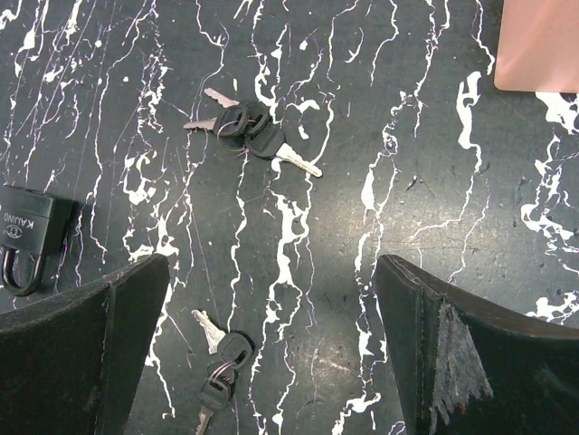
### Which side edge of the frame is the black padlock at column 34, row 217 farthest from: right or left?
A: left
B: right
B

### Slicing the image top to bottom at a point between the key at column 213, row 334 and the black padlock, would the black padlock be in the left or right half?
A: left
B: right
A

